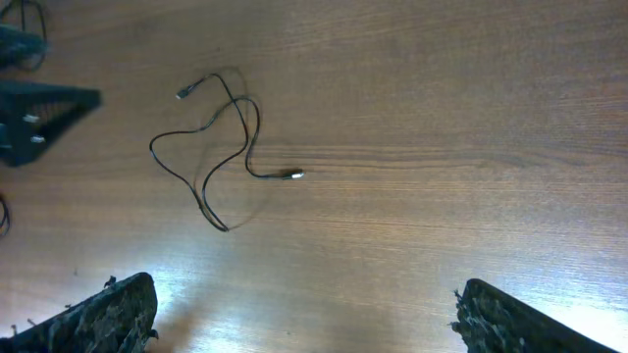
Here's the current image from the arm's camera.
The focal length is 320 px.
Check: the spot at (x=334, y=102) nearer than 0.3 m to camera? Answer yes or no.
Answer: no
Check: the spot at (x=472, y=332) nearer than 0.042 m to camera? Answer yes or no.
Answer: no
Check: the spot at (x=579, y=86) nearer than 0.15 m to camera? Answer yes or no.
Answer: no
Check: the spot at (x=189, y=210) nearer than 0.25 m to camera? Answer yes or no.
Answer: no
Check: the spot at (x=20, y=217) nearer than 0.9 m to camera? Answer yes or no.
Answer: yes
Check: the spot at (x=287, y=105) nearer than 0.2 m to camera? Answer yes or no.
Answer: no
